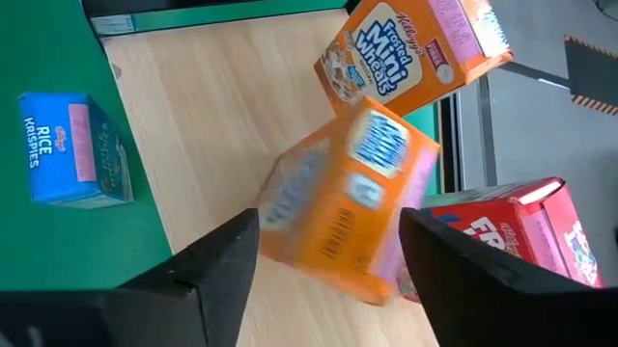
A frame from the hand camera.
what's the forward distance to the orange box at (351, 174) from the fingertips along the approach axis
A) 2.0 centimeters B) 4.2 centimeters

A)

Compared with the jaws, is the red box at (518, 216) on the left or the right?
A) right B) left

A)

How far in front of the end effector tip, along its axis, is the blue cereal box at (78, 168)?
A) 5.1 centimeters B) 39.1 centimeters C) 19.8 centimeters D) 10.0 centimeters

D)

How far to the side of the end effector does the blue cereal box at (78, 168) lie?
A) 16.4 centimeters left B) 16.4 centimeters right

A)

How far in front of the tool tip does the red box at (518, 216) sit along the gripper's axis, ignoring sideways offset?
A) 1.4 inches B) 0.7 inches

A)

